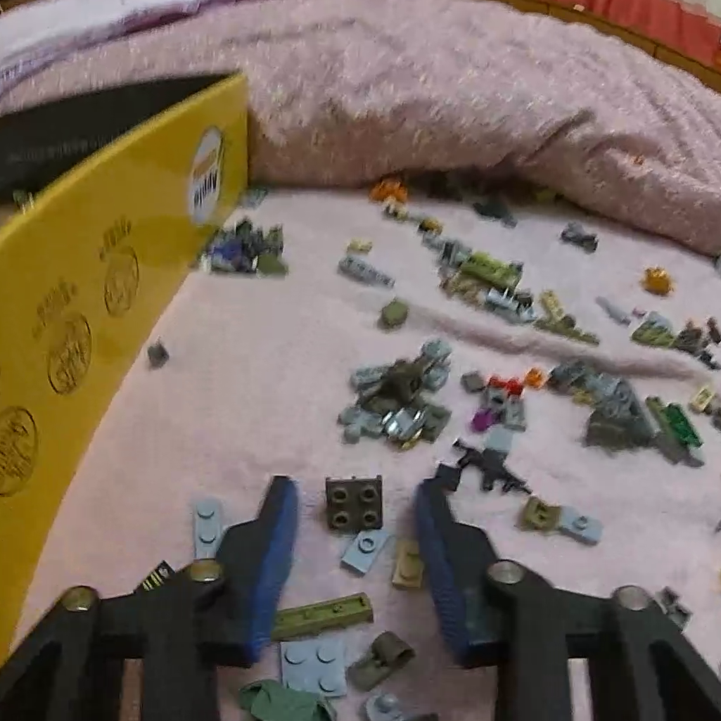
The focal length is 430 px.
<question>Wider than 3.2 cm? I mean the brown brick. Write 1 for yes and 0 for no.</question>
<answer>0</answer>
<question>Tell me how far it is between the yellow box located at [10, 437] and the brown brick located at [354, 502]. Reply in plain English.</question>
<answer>The 3D distance between the yellow box and the brown brick comes to 10 cm.</answer>
